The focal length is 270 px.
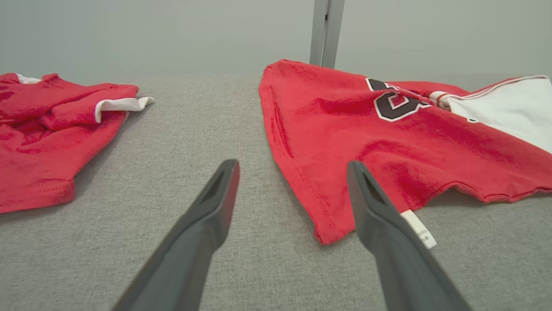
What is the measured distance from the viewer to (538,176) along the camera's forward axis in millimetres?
234

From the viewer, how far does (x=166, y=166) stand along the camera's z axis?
0.251 metres

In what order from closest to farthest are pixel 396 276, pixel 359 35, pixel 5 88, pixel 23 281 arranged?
1. pixel 396 276
2. pixel 23 281
3. pixel 5 88
4. pixel 359 35

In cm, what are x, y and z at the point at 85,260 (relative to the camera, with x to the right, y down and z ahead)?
(-13.2, 7.2, 18.4)

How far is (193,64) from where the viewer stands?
2.426ft

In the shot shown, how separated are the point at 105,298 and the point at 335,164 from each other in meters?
0.194

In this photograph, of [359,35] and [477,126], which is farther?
[359,35]

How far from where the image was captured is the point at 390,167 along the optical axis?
0.764ft

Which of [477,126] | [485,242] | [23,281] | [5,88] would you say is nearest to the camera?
[23,281]

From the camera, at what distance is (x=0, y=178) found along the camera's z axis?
8.23 inches

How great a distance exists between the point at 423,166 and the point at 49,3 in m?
0.864

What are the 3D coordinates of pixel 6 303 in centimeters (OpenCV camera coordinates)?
(-16.9, 9.3, 16.1)

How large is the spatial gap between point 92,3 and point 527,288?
89.7cm

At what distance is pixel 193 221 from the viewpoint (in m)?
0.078

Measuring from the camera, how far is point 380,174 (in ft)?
0.758

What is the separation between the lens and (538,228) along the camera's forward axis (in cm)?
20.6

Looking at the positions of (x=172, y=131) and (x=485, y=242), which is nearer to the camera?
(x=485, y=242)

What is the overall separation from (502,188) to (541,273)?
7.4cm

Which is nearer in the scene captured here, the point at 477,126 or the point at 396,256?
the point at 396,256

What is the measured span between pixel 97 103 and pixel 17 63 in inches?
27.23

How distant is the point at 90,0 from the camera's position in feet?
2.064

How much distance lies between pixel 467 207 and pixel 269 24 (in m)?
0.641

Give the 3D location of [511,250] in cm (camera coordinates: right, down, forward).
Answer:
(18.1, 7.3, 19.3)
